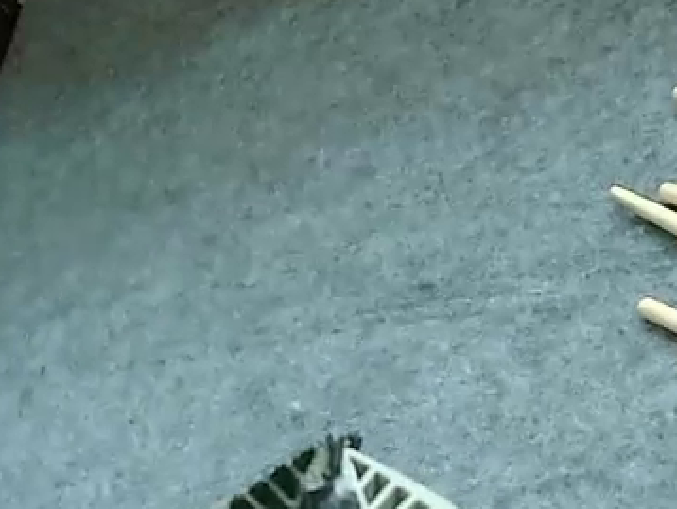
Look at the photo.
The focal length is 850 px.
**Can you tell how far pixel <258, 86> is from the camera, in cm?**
39.6 cm

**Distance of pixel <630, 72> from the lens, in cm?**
27.8 cm

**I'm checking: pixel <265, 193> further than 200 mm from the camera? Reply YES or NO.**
YES

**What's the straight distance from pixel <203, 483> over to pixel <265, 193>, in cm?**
12.2 cm

